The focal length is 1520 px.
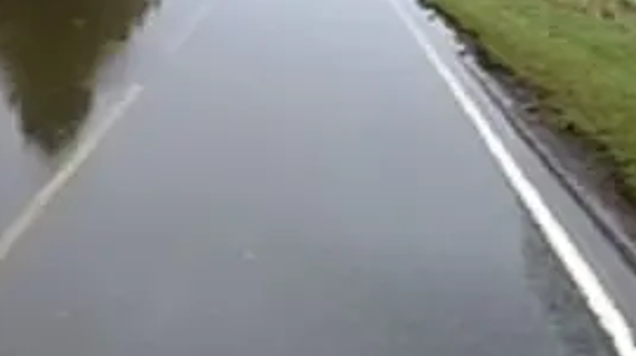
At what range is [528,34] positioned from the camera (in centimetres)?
2420

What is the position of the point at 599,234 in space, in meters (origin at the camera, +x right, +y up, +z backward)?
(2.21, -0.45, -12.14)

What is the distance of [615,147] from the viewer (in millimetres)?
15116

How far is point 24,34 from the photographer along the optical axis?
23.3 m

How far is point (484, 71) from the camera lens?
21.5m

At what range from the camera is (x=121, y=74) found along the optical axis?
20.0m

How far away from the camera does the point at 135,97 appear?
18102 millimetres

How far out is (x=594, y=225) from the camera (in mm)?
12462

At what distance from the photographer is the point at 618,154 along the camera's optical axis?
1480 cm

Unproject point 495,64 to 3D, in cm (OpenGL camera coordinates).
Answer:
(253, 161, -2191)

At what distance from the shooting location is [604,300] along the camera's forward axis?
10310 mm
